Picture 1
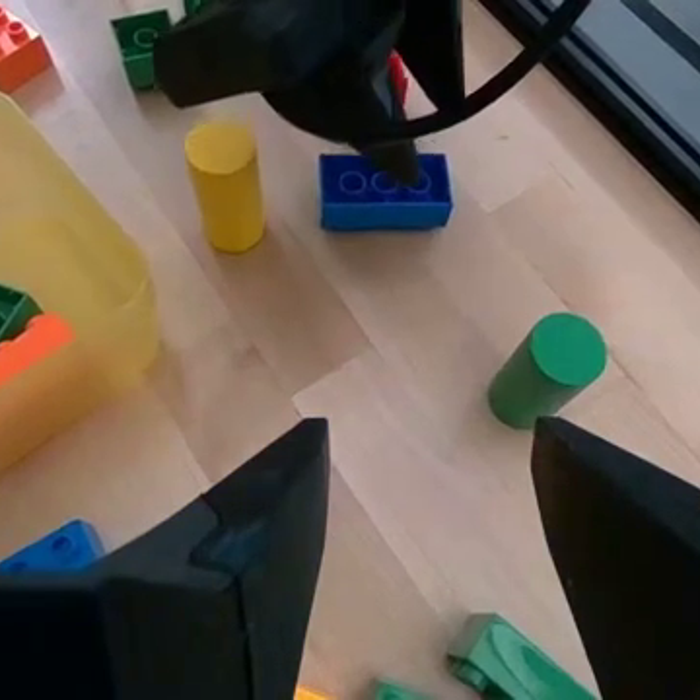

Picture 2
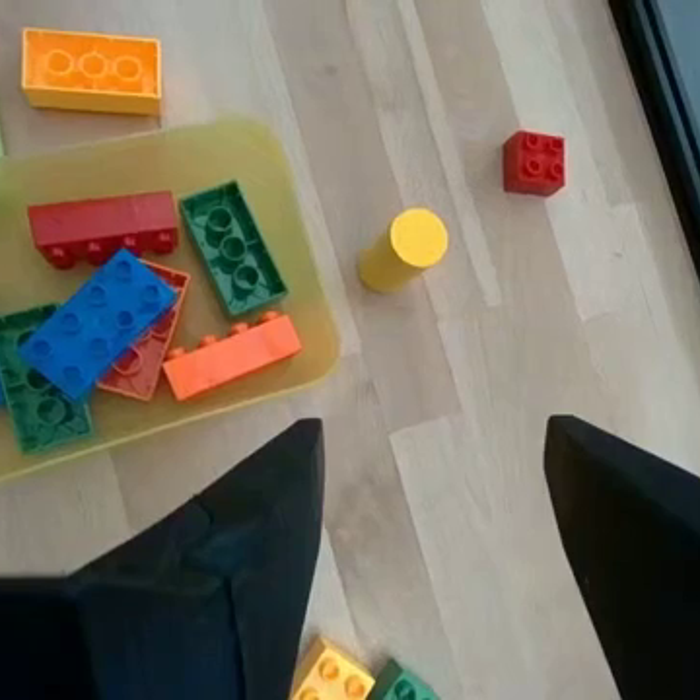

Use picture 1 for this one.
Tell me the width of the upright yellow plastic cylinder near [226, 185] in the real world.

1.1 inches

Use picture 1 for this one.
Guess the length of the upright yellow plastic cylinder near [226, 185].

2.5 inches

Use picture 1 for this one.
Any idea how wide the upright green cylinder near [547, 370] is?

1.1 inches

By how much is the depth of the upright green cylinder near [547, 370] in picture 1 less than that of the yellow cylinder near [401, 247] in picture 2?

2.6 inches

